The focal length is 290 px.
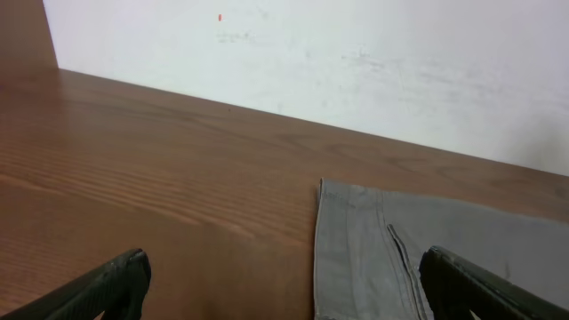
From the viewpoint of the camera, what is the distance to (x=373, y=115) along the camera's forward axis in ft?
1.958

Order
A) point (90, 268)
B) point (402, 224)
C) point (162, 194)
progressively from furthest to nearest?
1. point (402, 224)
2. point (162, 194)
3. point (90, 268)

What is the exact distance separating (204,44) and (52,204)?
38.4 cm

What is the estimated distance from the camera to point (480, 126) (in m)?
0.583

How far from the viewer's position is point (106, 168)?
1.243ft

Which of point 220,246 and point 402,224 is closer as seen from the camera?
point 220,246

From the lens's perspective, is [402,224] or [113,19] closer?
[402,224]

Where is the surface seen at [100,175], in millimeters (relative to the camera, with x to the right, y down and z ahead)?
(-237, 18, 366)

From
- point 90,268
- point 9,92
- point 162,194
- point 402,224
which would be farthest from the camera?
point 9,92

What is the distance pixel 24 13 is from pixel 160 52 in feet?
0.815

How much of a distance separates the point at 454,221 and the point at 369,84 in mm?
293

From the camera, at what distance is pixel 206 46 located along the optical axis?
0.564 metres

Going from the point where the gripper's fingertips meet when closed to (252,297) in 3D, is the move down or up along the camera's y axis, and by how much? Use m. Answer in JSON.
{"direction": "down", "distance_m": 0.091}

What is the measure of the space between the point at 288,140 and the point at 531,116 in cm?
48.0

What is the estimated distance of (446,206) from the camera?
1.454ft

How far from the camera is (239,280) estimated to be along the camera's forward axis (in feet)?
0.904

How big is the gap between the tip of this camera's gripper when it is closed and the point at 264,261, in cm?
21.7

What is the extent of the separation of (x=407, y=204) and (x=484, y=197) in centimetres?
16.5

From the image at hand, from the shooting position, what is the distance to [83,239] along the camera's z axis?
11.17 inches

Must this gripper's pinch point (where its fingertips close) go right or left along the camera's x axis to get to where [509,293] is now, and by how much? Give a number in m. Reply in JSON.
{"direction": "right", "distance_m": 0.050}

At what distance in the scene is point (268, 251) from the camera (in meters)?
0.312

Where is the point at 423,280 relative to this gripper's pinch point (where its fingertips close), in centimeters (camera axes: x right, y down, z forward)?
(4.7, 0.6, 0.0)

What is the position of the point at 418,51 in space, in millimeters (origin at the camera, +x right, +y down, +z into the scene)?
(241, -201, 524)

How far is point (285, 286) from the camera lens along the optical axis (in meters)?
0.279

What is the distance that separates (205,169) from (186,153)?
0.165 ft

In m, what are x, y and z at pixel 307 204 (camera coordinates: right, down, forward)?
(0.028, 0.059, 0.388)
